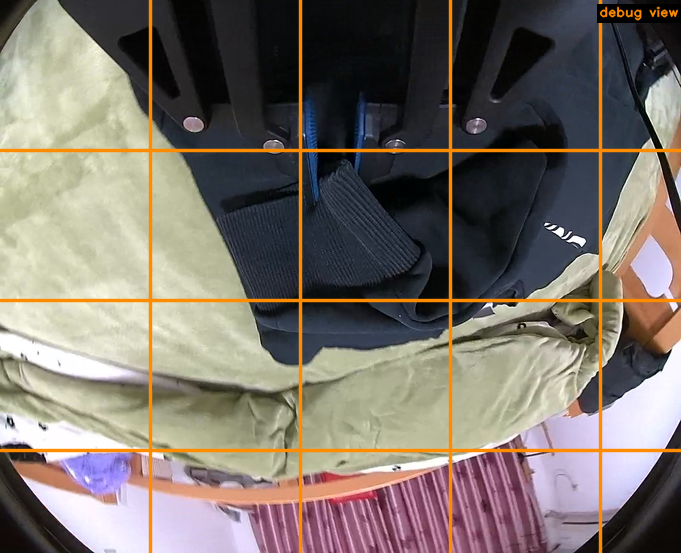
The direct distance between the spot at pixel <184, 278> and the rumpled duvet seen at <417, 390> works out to 405mm.
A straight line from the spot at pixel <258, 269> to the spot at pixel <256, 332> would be 141mm long.
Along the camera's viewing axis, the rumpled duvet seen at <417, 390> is 406mm out.
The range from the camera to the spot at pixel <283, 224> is 136mm.
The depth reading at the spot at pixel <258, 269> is 144mm.
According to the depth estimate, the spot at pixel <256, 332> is 260mm from the camera.
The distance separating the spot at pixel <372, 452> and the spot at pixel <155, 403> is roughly 443mm.
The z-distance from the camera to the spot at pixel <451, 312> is 128mm.
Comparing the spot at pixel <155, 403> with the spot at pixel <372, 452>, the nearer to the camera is the spot at pixel <155, 403>.
